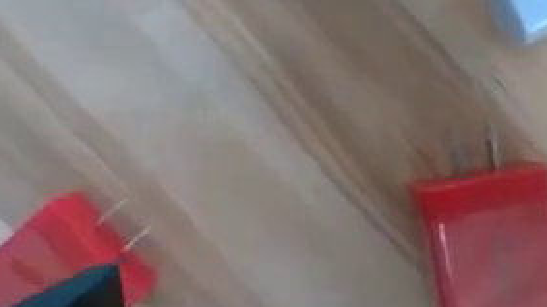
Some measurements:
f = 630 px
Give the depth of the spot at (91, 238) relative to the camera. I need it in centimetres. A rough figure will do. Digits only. 22
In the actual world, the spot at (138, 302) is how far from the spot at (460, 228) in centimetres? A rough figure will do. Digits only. 12
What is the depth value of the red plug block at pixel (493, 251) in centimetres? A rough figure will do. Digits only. 21
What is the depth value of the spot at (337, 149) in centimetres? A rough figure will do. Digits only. 24
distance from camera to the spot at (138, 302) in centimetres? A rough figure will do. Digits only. 24
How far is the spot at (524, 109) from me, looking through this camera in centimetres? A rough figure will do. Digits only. 23
